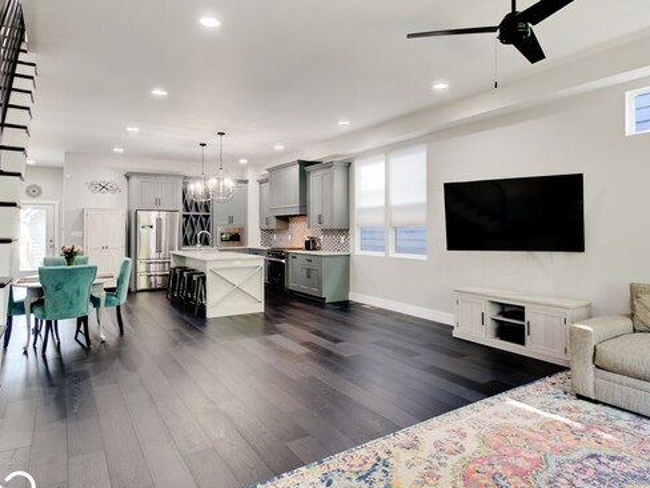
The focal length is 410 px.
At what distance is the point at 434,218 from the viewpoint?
5.96 meters

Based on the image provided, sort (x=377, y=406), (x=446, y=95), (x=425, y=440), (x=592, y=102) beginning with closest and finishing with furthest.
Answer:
(x=425, y=440), (x=377, y=406), (x=592, y=102), (x=446, y=95)

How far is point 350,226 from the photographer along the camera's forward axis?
25.3 ft

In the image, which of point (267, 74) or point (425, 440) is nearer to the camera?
point (425, 440)

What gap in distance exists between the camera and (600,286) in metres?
4.05

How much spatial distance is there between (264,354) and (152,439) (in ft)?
5.96

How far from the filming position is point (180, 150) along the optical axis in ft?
28.6

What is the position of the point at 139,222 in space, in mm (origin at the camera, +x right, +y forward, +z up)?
(-3976, 9212, 493)

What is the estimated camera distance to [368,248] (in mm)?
7459

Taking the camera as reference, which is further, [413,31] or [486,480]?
[413,31]

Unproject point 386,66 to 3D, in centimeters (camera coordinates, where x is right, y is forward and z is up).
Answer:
(64, 408, 180)

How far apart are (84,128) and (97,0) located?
4498mm

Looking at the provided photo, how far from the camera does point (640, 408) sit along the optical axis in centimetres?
290

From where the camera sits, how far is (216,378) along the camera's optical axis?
154 inches

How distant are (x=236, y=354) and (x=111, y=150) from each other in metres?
6.31

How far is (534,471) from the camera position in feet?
7.65

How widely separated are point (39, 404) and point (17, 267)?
9.96m

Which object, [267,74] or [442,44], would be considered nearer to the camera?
[442,44]

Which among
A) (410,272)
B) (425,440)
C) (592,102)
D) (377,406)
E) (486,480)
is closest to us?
(486,480)

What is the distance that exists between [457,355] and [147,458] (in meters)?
3.04

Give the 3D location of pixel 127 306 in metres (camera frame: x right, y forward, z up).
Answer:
(-3.41, 7.51, -1.06)

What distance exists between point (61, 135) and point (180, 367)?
5488 mm

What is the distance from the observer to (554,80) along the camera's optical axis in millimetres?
4050
